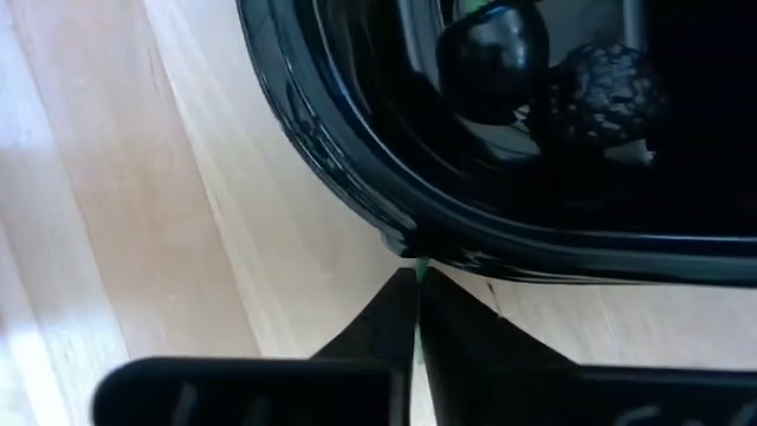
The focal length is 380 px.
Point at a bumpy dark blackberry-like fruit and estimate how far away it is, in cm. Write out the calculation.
Location: (600, 105)
Opposite edges: (536, 96), (666, 96)
Apparent span = 666 - 536 = 130 px
True span ≈ 2.7 cm
Depth = focal length × true span / apparent span = 380 × 2.7 / 130 = 7.9 cm
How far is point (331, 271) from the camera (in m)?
0.106
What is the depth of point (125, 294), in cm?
11.8
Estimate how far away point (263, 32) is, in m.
0.079
